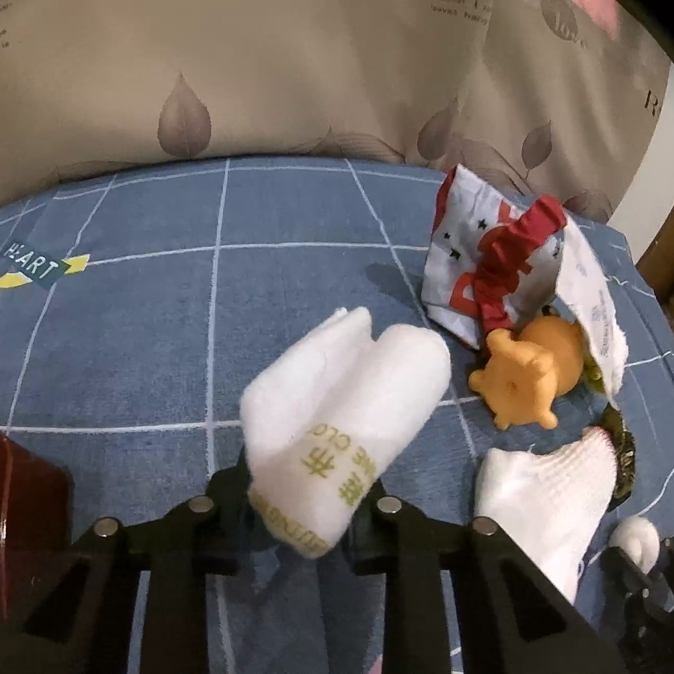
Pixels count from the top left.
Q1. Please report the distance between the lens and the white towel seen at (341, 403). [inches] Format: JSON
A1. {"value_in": 3.4}

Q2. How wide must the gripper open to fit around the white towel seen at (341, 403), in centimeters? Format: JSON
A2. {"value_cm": 4.6}

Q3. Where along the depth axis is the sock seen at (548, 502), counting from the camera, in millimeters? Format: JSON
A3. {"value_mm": 94}

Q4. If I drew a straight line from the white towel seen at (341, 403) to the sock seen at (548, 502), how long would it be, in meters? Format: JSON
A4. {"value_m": 0.109}

